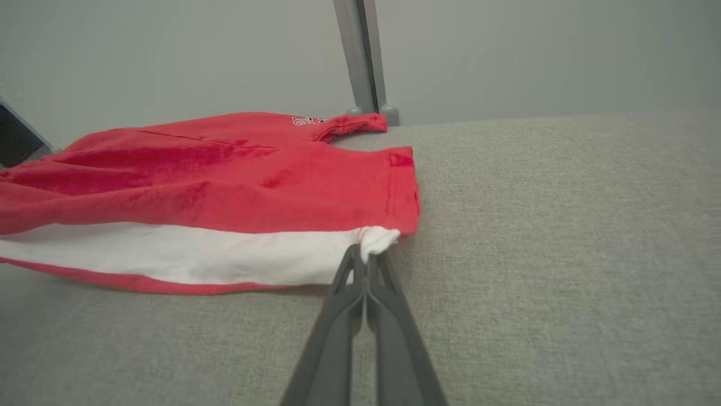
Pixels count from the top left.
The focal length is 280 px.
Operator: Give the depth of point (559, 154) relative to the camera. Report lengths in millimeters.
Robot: 203 millimeters
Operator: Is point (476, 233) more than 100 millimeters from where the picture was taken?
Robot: yes
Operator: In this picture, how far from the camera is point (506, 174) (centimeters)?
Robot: 19.7 centimeters
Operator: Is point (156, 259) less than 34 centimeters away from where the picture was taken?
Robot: yes
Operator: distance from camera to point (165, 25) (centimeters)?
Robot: 50.0 centimeters
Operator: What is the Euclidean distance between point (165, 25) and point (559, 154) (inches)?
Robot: 26.6 inches
